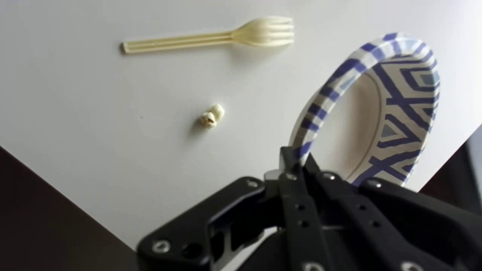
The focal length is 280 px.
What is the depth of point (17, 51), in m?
0.187
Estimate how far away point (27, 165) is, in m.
0.204
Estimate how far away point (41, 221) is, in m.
0.503
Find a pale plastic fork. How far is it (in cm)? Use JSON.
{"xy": [266, 32], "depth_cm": 24.1}
